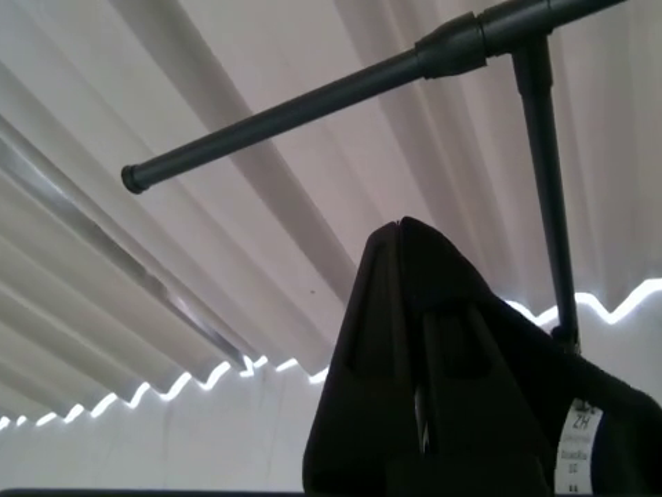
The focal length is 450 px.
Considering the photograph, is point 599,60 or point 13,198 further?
point 13,198

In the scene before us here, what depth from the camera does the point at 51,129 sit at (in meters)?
0.88

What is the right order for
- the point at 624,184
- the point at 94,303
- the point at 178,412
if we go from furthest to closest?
1. the point at 178,412
2. the point at 94,303
3. the point at 624,184

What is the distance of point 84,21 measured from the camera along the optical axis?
0.74 meters

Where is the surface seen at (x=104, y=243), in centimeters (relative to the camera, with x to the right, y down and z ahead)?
(-54.0, -1.2, 111.1)

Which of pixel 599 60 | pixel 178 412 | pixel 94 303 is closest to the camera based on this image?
pixel 599 60

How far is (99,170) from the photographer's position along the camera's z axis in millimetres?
962

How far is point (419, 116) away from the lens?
826mm

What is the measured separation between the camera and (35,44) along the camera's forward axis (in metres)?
0.77

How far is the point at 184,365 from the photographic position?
156.8 centimetres

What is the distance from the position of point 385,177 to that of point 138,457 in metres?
1.38

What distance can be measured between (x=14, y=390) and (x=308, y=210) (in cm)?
144.1

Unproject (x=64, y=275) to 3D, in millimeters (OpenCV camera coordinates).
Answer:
(-698, 71, 1224)

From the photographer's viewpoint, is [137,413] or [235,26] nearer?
[235,26]

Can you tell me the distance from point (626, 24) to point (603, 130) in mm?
198

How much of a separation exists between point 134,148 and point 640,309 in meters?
1.30

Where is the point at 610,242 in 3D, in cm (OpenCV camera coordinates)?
(66.1, -1.5, 101.0)

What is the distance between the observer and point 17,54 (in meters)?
0.78

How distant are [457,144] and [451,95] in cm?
10.1

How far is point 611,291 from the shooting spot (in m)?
1.11

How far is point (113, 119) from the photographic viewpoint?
87.2cm

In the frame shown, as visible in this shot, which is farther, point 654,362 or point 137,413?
point 137,413

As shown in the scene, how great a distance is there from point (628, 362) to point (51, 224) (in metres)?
1.46
